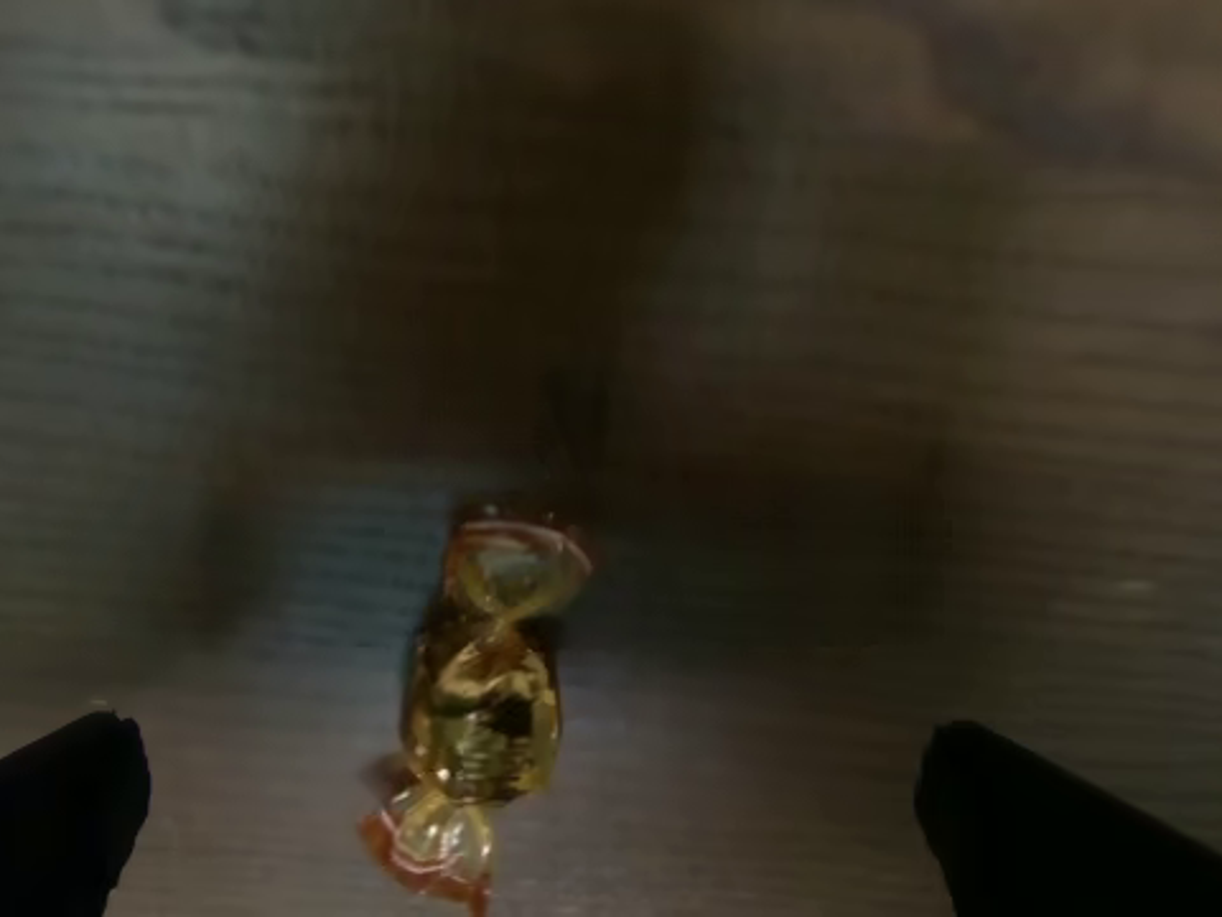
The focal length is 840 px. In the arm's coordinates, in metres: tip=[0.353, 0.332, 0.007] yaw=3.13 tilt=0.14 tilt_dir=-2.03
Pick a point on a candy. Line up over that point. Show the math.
Candy: pixel (477, 701)
Spot straight below the gripper: (540, 695)
Gap right in the image ≈ -0.008 m
Gap up in the image ≈ 0.000 m
Image right, in the arm's axes = (cos(yaw), sin(yaw)) = (cos(3.13), sin(3.13)) = (-1.000, 0.012)
Image up, in the arm's axes = (-sin(yaw), cos(yaw)) = (-0.012, -1.000)
Move = gap right · image right + gap up · image up = -0.008 · (-1.000, 0.012) + 0.000 · (-0.012, -1.000) = (0.008, 0.000) m
Goal = tip + move = (0.353, 0.332) + (0.008, 0.000) = (0.361, 0.332) m
Distance to move = √(0.008² + 0.000²) = 0.008 m
Lined up to begin with (within 0.02 m)? 0.008 < 0.02, so yes
